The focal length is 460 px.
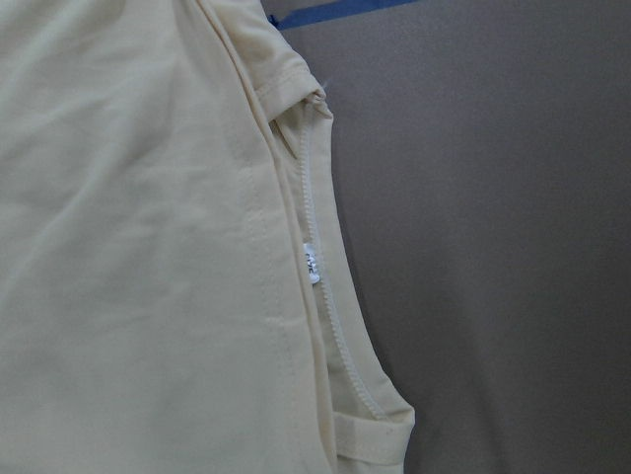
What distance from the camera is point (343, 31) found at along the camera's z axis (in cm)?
25.1

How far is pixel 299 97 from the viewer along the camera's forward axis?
0.24 metres

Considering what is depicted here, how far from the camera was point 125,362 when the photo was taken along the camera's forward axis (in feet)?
0.72

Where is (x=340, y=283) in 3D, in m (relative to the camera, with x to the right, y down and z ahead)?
(0.012, 0.024, 0.226)

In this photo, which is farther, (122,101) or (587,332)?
(122,101)

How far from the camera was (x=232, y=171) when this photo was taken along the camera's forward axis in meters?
0.24

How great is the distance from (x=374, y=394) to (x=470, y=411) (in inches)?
1.82

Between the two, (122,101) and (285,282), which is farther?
(122,101)

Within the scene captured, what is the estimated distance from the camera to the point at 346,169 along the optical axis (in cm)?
23.8

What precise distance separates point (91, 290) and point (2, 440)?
8.2 centimetres

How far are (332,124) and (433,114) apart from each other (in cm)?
5.3

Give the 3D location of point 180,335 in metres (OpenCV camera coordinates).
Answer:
(-0.066, 0.048, 0.221)

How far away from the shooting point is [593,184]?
9.03 inches

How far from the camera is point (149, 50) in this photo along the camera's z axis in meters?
0.25

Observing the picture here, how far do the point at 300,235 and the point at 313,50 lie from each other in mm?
103

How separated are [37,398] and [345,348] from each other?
152mm

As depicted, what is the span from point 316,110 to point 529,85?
0.370 ft

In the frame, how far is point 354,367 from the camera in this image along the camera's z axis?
219 mm

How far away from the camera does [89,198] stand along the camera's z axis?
236mm

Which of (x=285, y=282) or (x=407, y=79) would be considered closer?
(x=285, y=282)

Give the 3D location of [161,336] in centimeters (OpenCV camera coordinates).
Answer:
(-7.5, 4.9, 22.1)
